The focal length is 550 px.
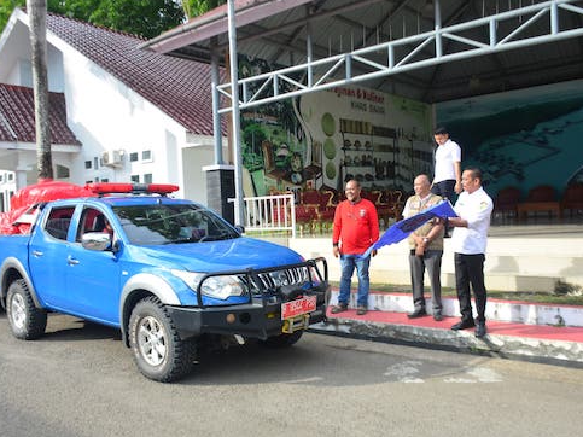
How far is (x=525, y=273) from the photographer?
312 inches

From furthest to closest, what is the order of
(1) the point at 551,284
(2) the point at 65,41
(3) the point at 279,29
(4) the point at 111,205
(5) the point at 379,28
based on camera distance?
(2) the point at 65,41 → (5) the point at 379,28 → (3) the point at 279,29 → (1) the point at 551,284 → (4) the point at 111,205

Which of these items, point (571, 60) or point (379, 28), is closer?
point (379, 28)

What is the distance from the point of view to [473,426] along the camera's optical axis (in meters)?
3.92

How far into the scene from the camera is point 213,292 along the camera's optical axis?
4.82 metres

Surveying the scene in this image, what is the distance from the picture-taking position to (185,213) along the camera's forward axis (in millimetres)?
6408

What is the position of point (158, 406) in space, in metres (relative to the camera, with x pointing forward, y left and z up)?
(4.45, 1.07, -1.52)

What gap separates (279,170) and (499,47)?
7.32 metres

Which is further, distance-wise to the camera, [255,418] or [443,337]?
[443,337]

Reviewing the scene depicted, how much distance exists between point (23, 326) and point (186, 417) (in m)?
3.58

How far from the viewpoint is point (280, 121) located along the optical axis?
1484cm

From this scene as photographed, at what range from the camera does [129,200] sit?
6.26 meters

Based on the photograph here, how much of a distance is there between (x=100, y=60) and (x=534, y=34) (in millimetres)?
12628

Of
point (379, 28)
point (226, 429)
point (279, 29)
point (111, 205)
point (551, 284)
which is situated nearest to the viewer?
point (226, 429)

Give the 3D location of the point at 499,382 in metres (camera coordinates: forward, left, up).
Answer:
(4.95, -1.87, -1.47)

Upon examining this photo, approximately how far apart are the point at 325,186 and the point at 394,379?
37.3ft

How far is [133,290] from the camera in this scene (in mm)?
5166

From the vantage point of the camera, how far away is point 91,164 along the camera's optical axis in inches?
675

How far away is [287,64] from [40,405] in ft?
38.1

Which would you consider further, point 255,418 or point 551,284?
point 551,284

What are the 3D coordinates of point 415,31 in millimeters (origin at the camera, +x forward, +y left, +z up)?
(14535, -3280, 4921)

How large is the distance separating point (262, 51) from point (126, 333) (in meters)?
9.75

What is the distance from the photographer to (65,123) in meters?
17.8
